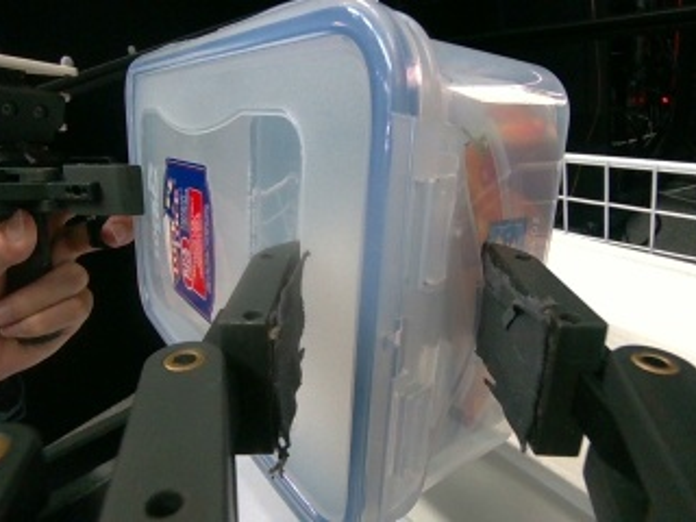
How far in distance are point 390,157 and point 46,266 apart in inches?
10.39

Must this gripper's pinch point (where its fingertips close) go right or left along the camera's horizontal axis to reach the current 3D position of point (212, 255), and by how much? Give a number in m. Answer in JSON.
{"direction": "left", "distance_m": 0.059}

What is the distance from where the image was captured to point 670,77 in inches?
61.14

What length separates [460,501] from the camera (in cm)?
36.6

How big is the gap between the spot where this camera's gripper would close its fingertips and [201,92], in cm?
10.3

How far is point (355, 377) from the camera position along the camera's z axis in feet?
0.283

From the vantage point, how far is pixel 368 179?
7.8 cm

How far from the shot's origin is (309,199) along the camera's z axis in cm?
9.6

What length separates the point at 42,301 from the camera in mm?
266

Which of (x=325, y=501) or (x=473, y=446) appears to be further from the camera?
(x=473, y=446)

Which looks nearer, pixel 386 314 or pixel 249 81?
pixel 386 314

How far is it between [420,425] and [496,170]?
56mm

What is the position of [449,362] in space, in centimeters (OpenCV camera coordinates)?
(2.1, 2.1, 9.7)

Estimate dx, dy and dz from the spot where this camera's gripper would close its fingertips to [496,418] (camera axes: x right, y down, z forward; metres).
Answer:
(0.034, 0.037, 0.018)

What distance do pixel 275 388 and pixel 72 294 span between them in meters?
0.257

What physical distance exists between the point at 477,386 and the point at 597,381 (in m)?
0.045

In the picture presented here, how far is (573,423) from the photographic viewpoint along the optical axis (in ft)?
0.246

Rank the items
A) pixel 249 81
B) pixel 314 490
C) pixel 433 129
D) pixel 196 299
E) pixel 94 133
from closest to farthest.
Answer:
pixel 433 129 → pixel 314 490 → pixel 249 81 → pixel 196 299 → pixel 94 133

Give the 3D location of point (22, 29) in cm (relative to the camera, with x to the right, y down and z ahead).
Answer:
(-65.2, -46.5, 93.3)

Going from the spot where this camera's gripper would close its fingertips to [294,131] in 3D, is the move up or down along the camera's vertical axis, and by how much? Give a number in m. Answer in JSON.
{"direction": "up", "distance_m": 0.033}

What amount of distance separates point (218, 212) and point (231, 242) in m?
0.014

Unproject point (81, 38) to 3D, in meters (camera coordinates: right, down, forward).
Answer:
(-0.567, -0.475, 0.992)

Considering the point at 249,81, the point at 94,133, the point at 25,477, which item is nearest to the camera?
the point at 25,477

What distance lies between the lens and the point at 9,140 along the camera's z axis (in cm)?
25.7

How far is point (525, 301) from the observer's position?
8.0 centimetres

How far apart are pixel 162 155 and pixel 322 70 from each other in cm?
14.7

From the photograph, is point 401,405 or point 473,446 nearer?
point 401,405
